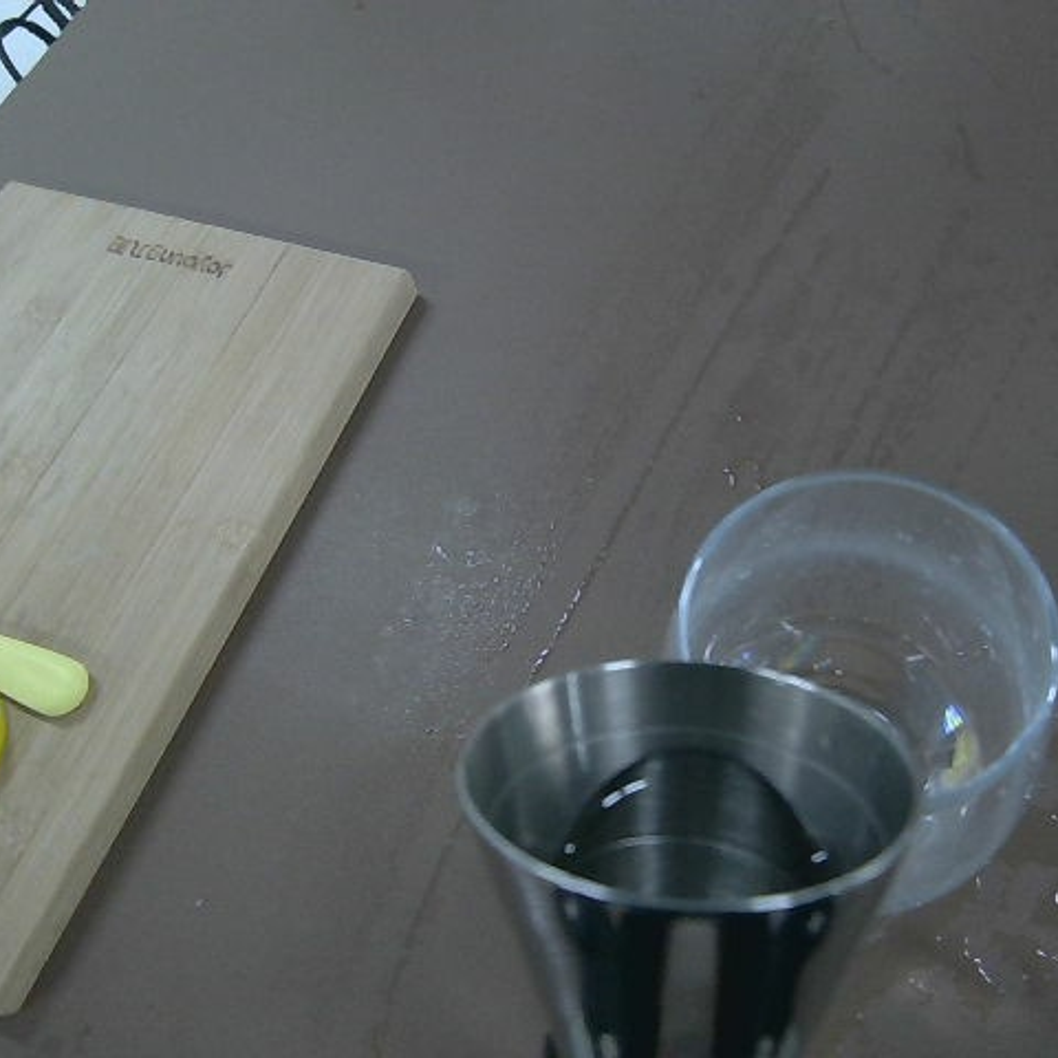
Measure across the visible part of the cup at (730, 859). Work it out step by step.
Real span ≈ 5.9 cm
Opposite edges: (490, 859), (895, 859)
Apparent span = 895 − 490 = 405 px
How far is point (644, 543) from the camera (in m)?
0.400
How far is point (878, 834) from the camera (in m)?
0.163
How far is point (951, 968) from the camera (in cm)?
31.9
